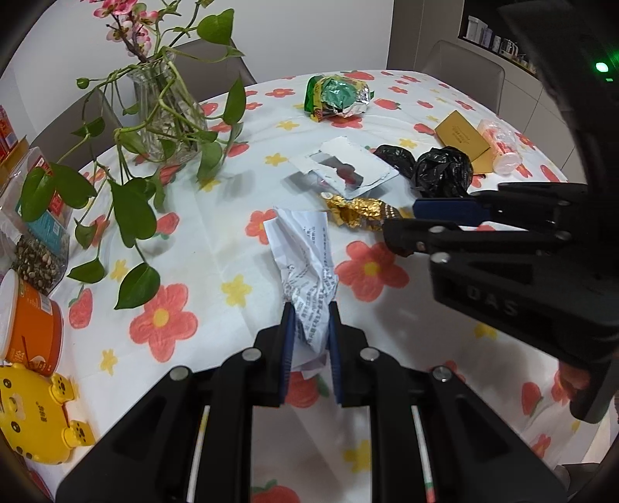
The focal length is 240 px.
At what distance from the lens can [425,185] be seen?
196mm

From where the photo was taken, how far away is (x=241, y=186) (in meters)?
0.229

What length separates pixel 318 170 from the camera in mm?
197

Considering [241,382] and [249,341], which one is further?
[249,341]

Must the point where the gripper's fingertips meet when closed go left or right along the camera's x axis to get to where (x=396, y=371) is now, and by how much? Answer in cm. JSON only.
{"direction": "right", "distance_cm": 2.8}

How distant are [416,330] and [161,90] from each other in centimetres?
34.5

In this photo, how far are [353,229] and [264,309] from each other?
0.321 feet

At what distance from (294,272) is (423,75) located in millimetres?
763

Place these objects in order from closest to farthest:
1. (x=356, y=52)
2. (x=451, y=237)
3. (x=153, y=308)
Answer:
(x=451, y=237), (x=153, y=308), (x=356, y=52)

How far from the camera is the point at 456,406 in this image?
4.7 centimetres

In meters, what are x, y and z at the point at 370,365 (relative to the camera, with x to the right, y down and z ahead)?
(0.020, 0.037, 0.070)

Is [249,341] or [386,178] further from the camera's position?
[386,178]

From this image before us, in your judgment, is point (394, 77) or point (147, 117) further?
point (394, 77)

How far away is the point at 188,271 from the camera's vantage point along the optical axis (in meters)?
0.178

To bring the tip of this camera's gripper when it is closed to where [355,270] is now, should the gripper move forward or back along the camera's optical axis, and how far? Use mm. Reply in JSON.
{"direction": "forward", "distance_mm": 47}

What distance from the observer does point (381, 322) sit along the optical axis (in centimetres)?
15.5

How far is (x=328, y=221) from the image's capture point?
202 mm

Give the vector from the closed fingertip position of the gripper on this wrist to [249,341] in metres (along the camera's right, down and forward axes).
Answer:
(-0.041, 0.026, 0.018)

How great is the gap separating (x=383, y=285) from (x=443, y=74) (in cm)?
118.5

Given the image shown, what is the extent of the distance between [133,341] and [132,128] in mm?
185

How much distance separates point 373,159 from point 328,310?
0.158m

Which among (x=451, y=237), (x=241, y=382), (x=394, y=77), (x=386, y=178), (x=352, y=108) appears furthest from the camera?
(x=394, y=77)

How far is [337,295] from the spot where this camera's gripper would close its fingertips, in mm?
41

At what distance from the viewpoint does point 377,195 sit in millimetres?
219

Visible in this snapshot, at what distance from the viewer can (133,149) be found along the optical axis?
0.236m

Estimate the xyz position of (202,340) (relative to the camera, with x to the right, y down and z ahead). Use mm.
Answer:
(-77, 63, 149)

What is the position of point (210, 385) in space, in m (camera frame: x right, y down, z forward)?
(-0.034, 0.045, 0.066)
